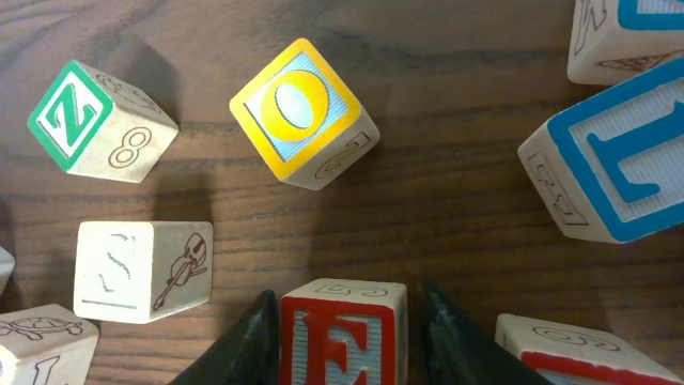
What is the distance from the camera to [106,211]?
0.147 metres

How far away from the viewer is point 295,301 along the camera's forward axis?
8.3cm

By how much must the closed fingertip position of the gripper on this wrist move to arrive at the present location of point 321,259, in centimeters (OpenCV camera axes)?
(-0.6, -1.1, 2.4)

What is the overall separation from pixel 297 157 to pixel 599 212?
2.74 inches

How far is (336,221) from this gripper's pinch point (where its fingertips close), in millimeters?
34

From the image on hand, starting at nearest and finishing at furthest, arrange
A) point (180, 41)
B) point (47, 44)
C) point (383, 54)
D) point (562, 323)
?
point (562, 323) → point (383, 54) → point (180, 41) → point (47, 44)

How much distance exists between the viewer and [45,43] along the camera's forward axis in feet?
0.550

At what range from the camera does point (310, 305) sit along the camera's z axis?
0.081 metres

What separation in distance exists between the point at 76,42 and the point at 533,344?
215 millimetres

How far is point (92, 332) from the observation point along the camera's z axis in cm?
13.9

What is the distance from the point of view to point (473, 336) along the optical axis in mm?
65

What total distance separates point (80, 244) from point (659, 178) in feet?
0.506

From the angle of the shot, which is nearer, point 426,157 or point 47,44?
point 426,157

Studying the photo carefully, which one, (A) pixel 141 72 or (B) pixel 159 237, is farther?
(A) pixel 141 72

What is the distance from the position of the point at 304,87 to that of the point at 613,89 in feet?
0.232

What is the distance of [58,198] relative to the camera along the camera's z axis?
0.156 metres

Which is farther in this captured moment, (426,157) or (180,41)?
(180,41)

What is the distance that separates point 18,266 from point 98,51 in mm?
106

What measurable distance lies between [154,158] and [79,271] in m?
0.050

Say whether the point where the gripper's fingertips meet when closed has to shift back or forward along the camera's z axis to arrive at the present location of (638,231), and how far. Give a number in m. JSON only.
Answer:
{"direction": "back", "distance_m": 0.026}

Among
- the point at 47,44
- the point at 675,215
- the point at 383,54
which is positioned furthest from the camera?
the point at 47,44

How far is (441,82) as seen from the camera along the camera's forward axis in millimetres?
113

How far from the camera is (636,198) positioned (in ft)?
0.229

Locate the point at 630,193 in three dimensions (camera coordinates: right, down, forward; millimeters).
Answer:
(60, 0, 70)

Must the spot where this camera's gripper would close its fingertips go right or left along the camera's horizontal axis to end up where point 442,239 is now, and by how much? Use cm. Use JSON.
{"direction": "right", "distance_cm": 3.3}

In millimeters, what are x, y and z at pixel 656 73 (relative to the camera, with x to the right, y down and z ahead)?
(65, -24, 71)

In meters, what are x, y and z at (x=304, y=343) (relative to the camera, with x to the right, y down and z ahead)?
(-0.008, 0.036, 0.080)
